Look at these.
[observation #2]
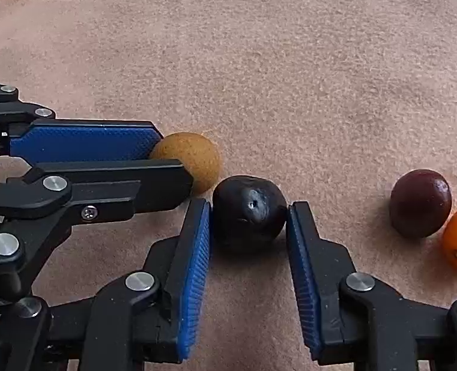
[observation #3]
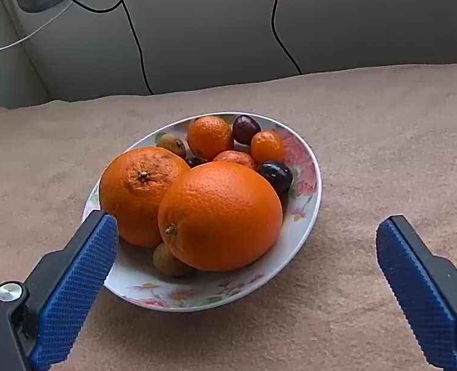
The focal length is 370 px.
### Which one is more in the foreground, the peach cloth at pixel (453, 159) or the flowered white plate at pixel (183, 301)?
the flowered white plate

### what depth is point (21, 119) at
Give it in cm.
48.5 centimetres

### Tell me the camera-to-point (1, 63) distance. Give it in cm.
55.8 centimetres

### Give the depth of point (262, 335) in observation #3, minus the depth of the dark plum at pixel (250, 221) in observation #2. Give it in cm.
9.0 centimetres

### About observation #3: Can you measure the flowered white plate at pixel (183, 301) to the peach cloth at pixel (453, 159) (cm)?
21.9 centimetres

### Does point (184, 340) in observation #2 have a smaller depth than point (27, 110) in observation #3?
yep

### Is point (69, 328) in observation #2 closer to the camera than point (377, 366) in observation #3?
yep

